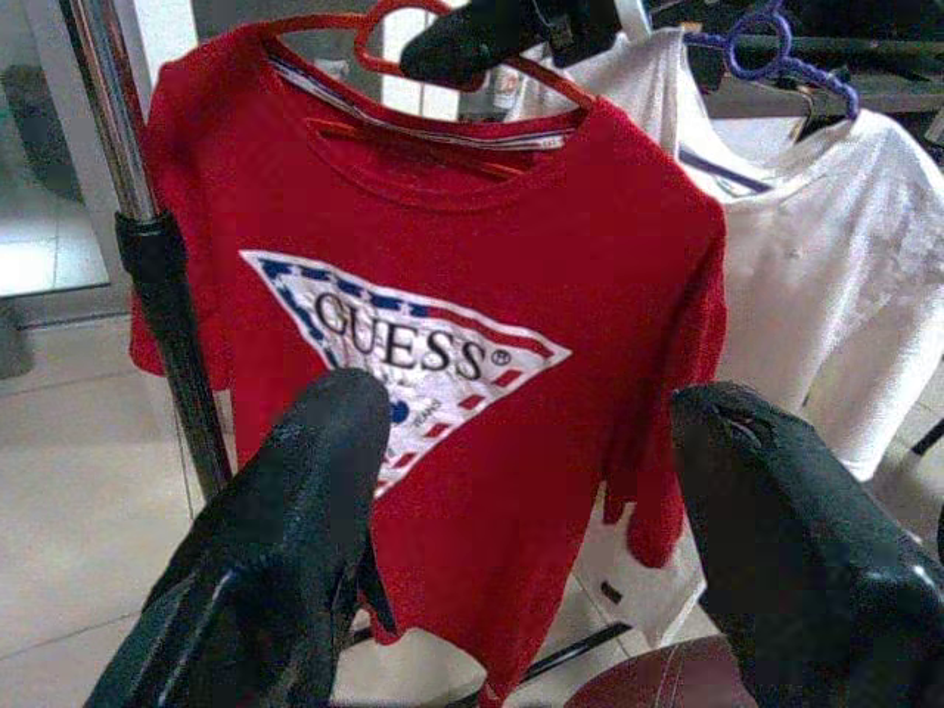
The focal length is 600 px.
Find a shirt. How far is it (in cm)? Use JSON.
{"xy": [528, 313], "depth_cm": 39.1}
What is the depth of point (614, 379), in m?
0.410
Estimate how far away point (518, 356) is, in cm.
41.7
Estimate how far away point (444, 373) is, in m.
0.448
